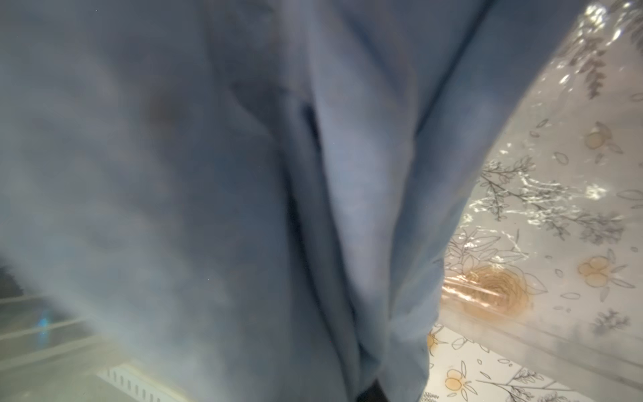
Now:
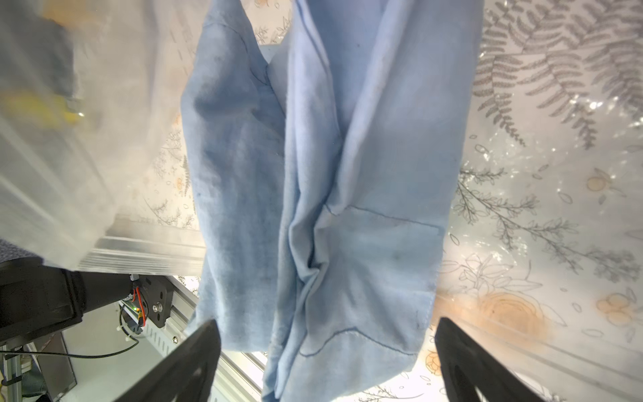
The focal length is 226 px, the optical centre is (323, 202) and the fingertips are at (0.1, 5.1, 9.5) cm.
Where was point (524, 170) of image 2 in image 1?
[521, 126]
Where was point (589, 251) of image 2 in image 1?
[579, 215]
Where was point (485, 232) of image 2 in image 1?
[472, 202]
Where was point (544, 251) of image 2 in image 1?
[533, 219]
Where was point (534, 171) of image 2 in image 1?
[532, 128]
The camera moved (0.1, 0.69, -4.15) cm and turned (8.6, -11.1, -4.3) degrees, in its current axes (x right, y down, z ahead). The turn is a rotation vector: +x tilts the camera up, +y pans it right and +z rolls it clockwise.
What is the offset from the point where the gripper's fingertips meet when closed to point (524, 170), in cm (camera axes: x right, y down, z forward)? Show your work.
In image 1: (521, 126)
Lens distortion: small
Without the rotation = (521, 126) rotated by (-8.6, 11.1, 4.3) degrees = (610, 169)
Shift in x = 610 − 524 = 86 px
Pixels from centre = 610 − 323 = 287 px
Depth = (focal length × move right − pixels from centre × move ahead) / shift = (226 × 0.1 − 287 × (-4.15)) / 86 = (22.6 − (-1191.05)) / 86 = 1213.65 / 86 = 14.1 cm
Right of the camera = (x − centre x) × depth / focal length = (524 − 323) × 14.1 / 226 = 12.5 cm
Down from the camera = (y − centre y) × depth / focal length = (170 − 202) × 14.1 / 226 = -2.0 cm
From the fingertips = (right, down, depth) − fingertips = (12.5, -2.0, 14.1) − (0.1, 5.1, 9.5) = (12.4, -7.1, 4.6) cm
Would closing now pinch that exact spot? no
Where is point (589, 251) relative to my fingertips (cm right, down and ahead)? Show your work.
In image 1: (579, 215)
Lens distortion: small
Without the rotation = (579, 215) rotated by (-8.6, 11.1, 4.3) degrees = (718, 288)
Shift in x = 718 − 589 = 129 px
Pixels from centre = 718 − 323 = 395 px
Depth = (focal length × move right − pixels from centre × move ahead) / shift = (226 × 0.1 − 395 × (-4.15)) / 129 = (22.6 − (-1639.25)) / 129 = 1661.85 / 129 = 12.9 cm
Right of the camera ≈ 15.3 cm
Down from the camera ≈ 2.6 cm
From the fingertips = (right, down, depth) − fingertips = (15.3, 2.6, 12.9) − (0.1, 5.1, 9.5) = (15.2, -2.5, 3.4) cm
Would closing now pinch that exact spot? no
